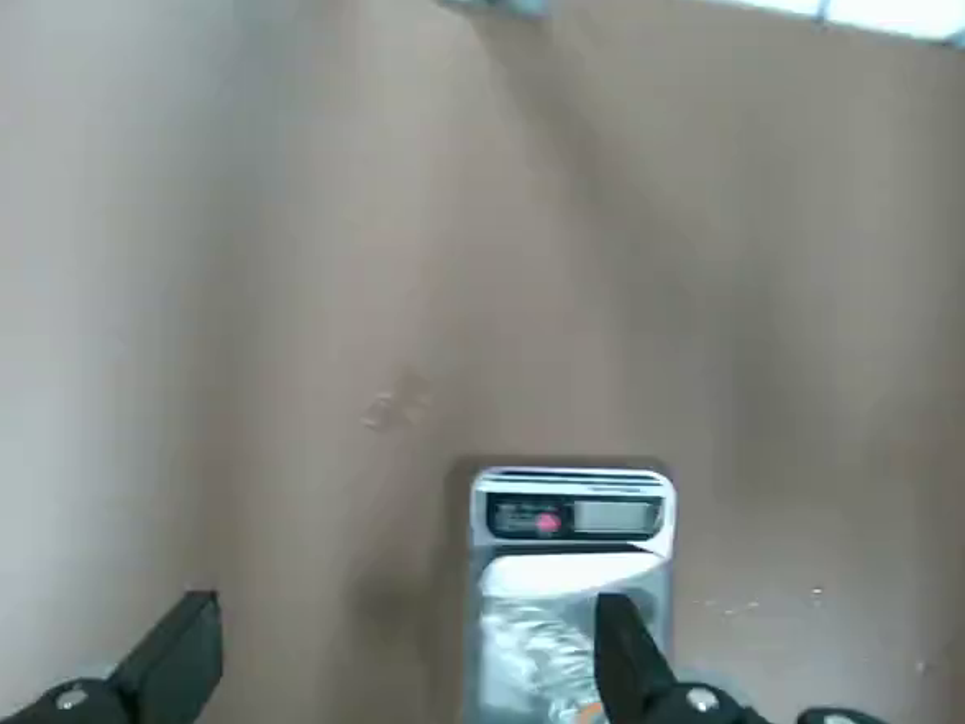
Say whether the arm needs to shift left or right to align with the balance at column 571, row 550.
To reach the balance at column 571, row 550, the hand has to go right.
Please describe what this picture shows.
The picture shows a brown surface on which a silver device resembling a digital scale holds a shiny, transparent item, with dark gripper fingers visible along the lower edge.
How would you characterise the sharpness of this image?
The image is somewhat blurry and lacks fine detail.
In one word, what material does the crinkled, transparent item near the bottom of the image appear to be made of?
Plastic
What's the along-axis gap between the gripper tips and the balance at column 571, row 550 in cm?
Depth-wise, along the approach, the balance at column 571, row 550 lies in front of the fingers by 29.5 centimeters.
